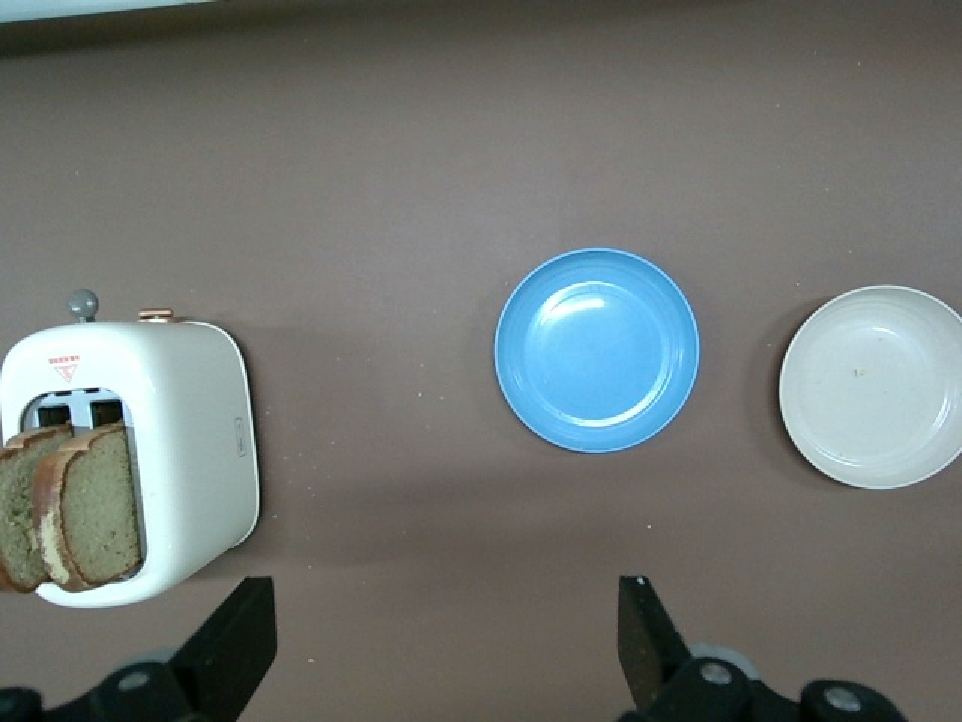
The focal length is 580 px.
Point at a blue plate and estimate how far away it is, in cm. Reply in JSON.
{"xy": [598, 351], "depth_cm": 58.2}
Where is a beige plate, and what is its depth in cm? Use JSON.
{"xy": [872, 387], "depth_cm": 57.3}
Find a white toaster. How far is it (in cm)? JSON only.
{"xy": [187, 452], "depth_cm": 46.3}
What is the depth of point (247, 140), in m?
0.591
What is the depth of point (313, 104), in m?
0.588
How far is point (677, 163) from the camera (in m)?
0.580
